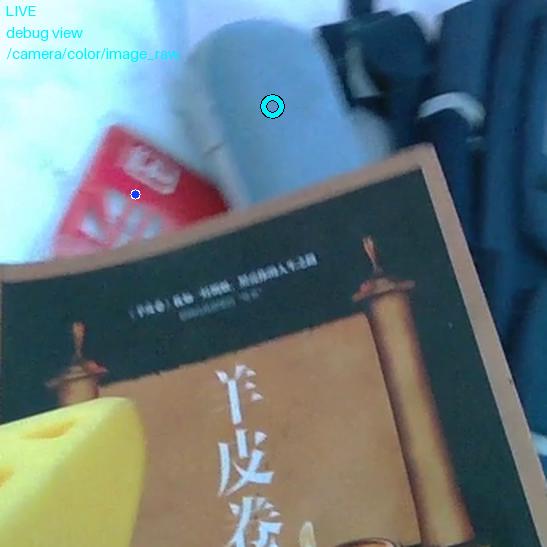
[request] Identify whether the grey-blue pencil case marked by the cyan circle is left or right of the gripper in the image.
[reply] Going by the photo, left.
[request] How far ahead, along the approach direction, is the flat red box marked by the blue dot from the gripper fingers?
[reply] 18.0 centimeters.
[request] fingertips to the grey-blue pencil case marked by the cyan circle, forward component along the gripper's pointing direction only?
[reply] 21.0 centimeters from the fingertips.
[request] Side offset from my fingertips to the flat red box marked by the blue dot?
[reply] From here, 9.9 centimeters left.
